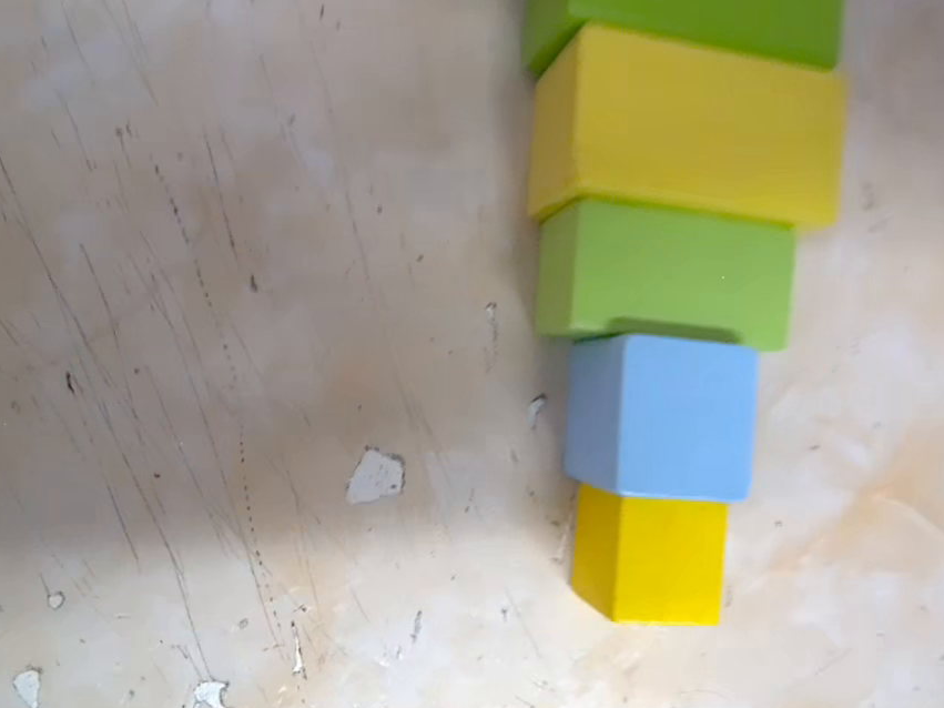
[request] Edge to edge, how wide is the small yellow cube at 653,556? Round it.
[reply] Roughly 3cm.
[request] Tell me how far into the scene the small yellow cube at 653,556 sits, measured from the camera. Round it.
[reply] Roughly 15cm.
